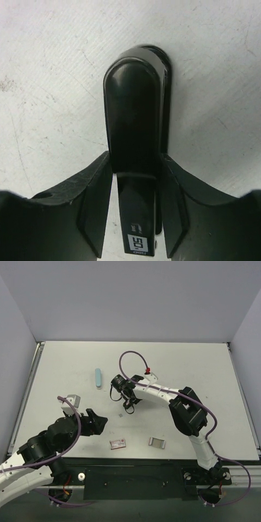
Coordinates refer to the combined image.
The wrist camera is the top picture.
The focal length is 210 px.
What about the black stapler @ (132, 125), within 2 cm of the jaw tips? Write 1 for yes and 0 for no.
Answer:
0
